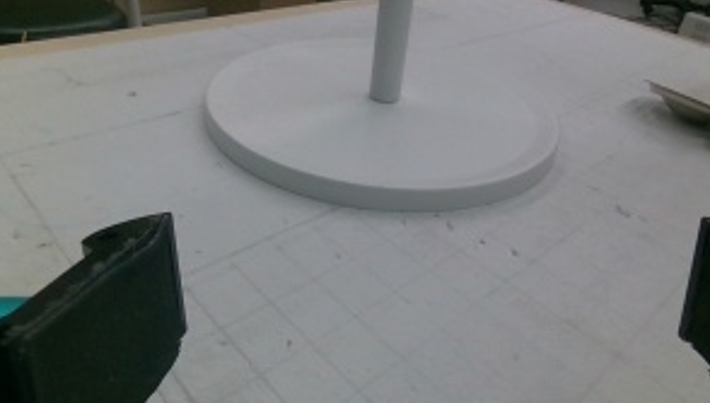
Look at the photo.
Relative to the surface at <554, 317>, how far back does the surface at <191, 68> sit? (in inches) 6.7in
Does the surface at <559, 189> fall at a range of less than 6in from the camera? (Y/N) N
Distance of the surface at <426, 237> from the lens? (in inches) 8.9in
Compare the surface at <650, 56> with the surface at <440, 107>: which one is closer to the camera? The surface at <440, 107>
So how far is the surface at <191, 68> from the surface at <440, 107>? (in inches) 6.8in
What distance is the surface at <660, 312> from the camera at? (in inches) 7.8in
